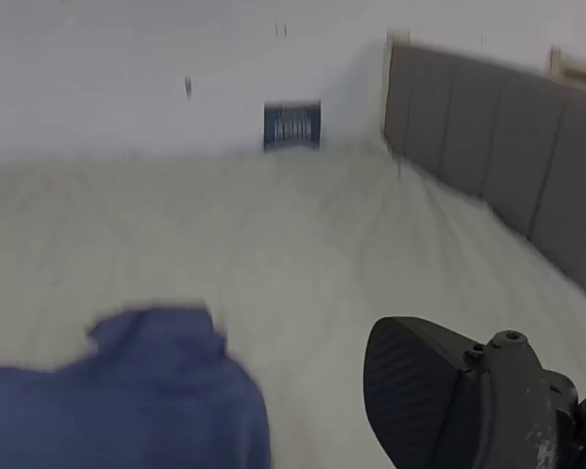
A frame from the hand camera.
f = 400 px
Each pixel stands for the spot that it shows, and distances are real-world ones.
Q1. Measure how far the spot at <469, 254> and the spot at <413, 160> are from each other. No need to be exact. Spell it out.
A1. four hundred ten millimetres

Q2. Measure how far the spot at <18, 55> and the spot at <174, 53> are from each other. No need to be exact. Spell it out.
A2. four hundred sixty-one millimetres

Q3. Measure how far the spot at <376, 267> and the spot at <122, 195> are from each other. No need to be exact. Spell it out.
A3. five hundred twenty-eight millimetres

